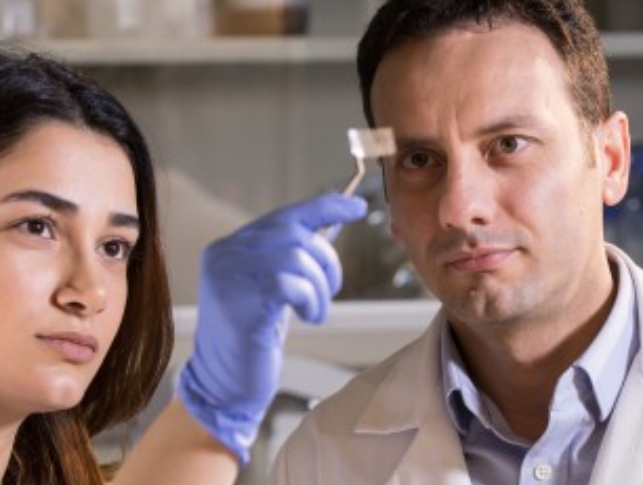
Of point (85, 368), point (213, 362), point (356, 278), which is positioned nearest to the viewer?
point (213, 362)

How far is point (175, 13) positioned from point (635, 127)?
79cm

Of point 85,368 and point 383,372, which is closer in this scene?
point 85,368

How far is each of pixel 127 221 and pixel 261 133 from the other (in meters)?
1.32

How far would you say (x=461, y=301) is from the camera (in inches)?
67.0

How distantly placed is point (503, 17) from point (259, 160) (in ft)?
3.88

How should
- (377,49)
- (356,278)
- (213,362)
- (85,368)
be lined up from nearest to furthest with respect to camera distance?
(213,362), (85,368), (377,49), (356,278)

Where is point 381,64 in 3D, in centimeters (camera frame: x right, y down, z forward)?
(6, -18, 183)

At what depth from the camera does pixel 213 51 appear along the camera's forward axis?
2878 millimetres

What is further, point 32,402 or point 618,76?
point 618,76

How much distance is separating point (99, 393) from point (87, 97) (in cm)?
30

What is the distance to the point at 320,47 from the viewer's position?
2.90m

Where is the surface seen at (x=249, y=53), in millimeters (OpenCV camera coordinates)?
(-115, -300, 2886)

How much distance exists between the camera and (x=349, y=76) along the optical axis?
2.92 metres

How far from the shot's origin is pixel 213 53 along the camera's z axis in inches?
113

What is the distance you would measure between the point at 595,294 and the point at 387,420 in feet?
0.79

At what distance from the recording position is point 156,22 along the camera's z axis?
2.90 metres

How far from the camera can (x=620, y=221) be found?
9.63ft

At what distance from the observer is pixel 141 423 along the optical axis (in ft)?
9.20

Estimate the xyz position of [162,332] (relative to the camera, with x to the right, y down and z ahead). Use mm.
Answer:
(-155, 88, 1767)

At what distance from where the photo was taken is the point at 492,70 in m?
1.75

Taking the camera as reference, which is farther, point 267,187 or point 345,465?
point 267,187

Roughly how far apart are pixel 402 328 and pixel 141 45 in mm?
608
